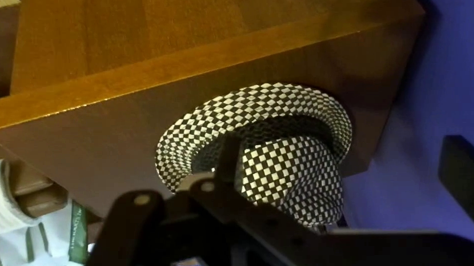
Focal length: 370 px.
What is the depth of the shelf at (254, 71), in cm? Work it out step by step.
Real size ≈ 40.4 cm
Endpoints: (12, 71), (404, 71)
Size in pixels = 404 - 12 = 392 px
Depth = focal length × real size / size in pixels = 370 × 40.4 / 392 = 38.1 cm
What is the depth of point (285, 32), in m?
0.353
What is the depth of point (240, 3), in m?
0.377
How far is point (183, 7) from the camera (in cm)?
37.7
